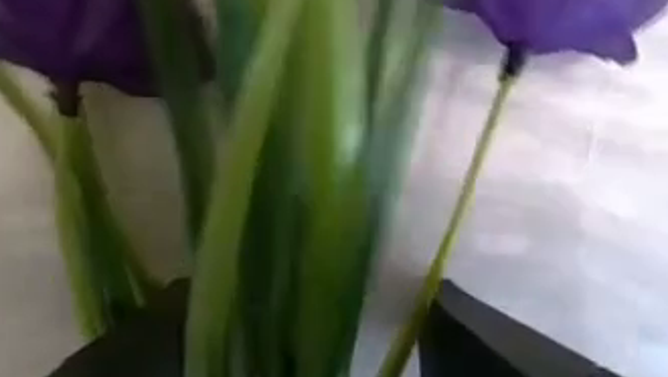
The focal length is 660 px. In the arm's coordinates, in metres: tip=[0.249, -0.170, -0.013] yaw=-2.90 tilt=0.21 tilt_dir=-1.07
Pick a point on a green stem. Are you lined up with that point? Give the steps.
Green stem: at (407, 335)
Going straight down, the gripper lands at: (308, 308)
Offset right in the image ≈ 0.016 m
Offset up in the image ≈ -0.003 m
Image right, in the arm's axes = (cos(yaw), sin(yaw)) = (cos(-2.90), sin(-2.90)) = (-0.971, -0.239)
Image up, in the arm's axes = (-sin(yaw), cos(yaw)) = (0.239, -0.971)
Move = offset right * image right + offset up * image up = 0.016 * (-0.971, -0.239) + (-0.003) * (0.239, -0.971) = (-0.016, -0.001) m
Target = tip + move = (0.249, -0.170) + (-0.016, -0.001) = (0.233, -0.171) m
Length of the move = sqrt((-0.016)^2 + (-0.001)^2) = 0.016 m
Lined up (within 0.02 m)? 0.016 < 0.02, so yes
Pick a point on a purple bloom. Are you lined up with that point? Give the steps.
Purple bloom: at (53, 21)
Going straight down, the gripper lands at: (308, 308)
Offset right in the image ≈ -0.038 m
Offset up in the image ≈ 0.045 m
Image right, in the arm's axes = (cos(yaw), sin(yaw)) = (cos(-2.90), sin(-2.90)) = (-0.971, -0.239)
Image up, in the arm's axes = (-sin(yaw), cos(yaw)) = (0.239, -0.971)
Move = offset right * image right + offset up * image up = -0.038 * (-0.971, -0.239) + 0.045 * (0.239, -0.971) = (0.048, -0.035) m
Target = tip + move = (0.249, -0.170) + (0.048, -0.035) = (0.297, -0.205) m
Length of the move = sqrt(0.048^2 + (-0.035)^2) = 0.059 m
Lined up (within 0.02 m)? 0.059 >= 0.02, so no
